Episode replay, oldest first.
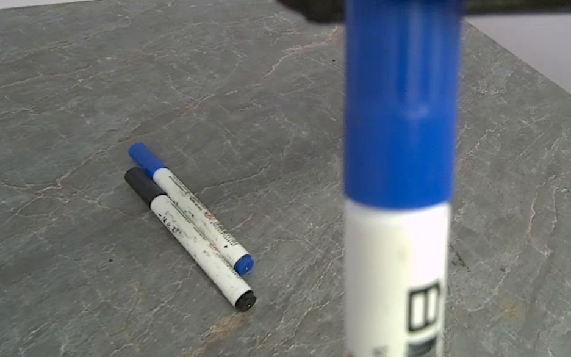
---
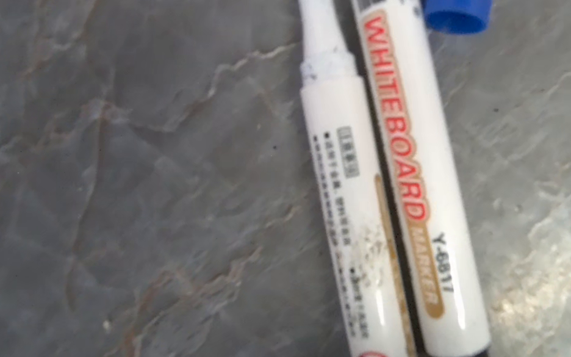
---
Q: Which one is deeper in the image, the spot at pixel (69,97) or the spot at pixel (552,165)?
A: the spot at pixel (69,97)
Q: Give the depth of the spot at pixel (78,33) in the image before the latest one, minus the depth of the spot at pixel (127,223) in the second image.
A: 36.5cm
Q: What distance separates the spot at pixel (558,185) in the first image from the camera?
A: about 37.7cm
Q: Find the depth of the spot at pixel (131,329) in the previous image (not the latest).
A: about 27.0cm
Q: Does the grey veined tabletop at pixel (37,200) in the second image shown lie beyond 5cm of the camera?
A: yes
